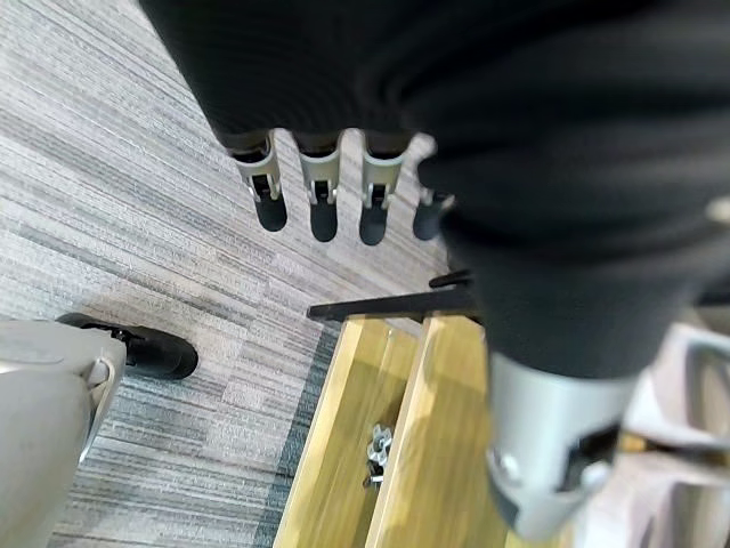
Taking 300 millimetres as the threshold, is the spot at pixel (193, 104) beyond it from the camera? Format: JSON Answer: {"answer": true}
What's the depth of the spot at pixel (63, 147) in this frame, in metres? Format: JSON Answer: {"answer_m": 0.468}
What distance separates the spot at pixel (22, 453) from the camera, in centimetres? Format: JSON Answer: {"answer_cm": 17.2}
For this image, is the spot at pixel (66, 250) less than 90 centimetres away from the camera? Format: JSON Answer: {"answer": true}
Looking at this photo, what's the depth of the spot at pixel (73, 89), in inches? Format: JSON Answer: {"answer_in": 18.8}
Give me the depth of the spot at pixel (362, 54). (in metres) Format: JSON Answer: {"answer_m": 0.049}
